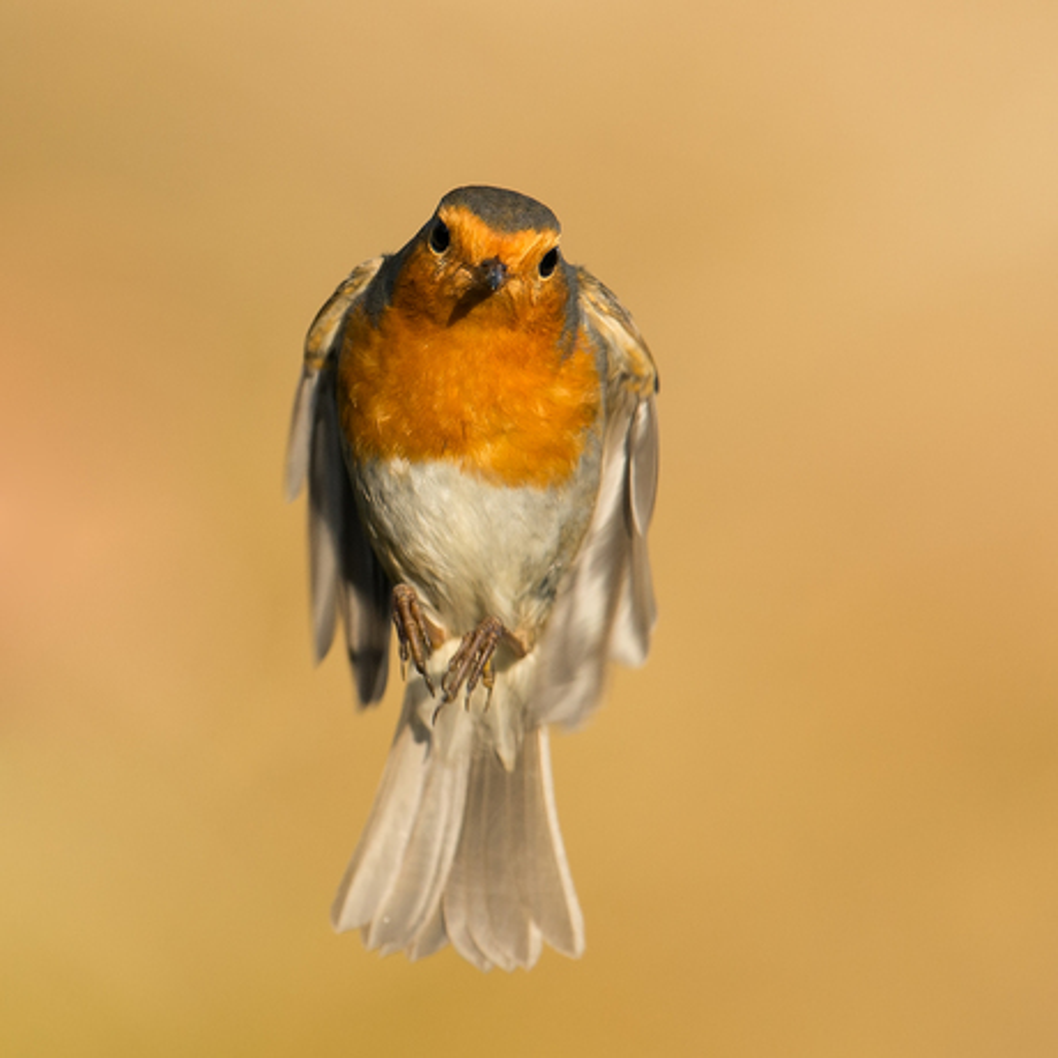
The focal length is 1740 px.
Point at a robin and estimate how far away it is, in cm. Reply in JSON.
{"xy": [474, 560], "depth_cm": 28.2}
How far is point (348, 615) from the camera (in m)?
0.314
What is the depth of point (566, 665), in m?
0.310
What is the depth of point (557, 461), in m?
0.276
